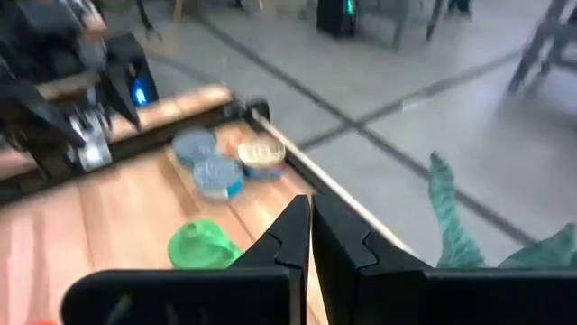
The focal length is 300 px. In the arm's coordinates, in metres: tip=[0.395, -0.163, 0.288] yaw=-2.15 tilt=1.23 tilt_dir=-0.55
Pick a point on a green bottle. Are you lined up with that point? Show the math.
Green bottle: pixel (201, 247)
Going straight down, the gripper lands: below the picture
Gap right in the picture ≈ -0.085 m
Gap up in the picture ≈ 0.059 m
Picture right, in the arm's axes = (cos(yaw), sin(yaw)) = (cos(-2.15), sin(-2.15)) = (-0.547, -0.837)
Picture up, in the arm's axes = (-sin(yaw), cos(yaw)) = (0.837, -0.547)
Move = gap right * picture right + gap up * picture up = -0.085 * (-0.547, -0.837) + 0.059 * (0.837, -0.547) = (0.096, 0.039) m
Goal = tip + move = (0.395, -0.163) + (0.096, 0.039) = (0.491, -0.124) m
Distance to move = sqrt(0.096^2 + 0.039^2) = 0.104 m
Lined up (within 0.02 m)? 0.104 >= 0.02, so no
